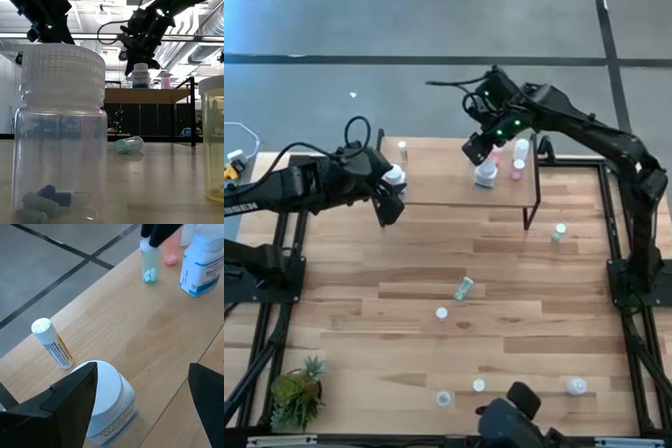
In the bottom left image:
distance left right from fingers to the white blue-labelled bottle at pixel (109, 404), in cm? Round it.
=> Around 2 cm left.
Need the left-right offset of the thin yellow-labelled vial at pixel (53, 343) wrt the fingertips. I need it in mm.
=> Roughly 84 mm left.
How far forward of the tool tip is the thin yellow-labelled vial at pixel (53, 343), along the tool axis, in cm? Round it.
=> Approx. 8 cm.
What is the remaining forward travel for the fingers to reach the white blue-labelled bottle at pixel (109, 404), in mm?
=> 6 mm.
